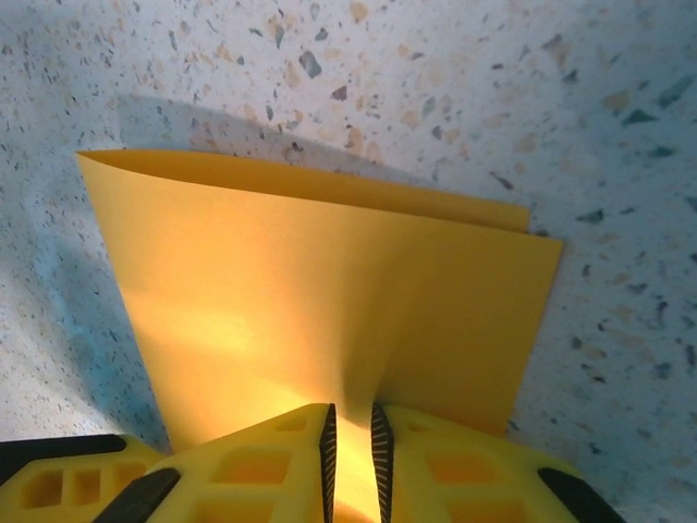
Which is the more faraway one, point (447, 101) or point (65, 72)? Point (65, 72).
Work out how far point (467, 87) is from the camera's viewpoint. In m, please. 0.06 meters.
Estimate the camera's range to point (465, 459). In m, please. 0.07 meters.
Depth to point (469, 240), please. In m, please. 0.07 meters.
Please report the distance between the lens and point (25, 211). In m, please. 0.15 meters.
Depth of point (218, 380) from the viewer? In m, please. 0.12 meters.
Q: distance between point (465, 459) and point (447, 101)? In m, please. 0.06 meters.
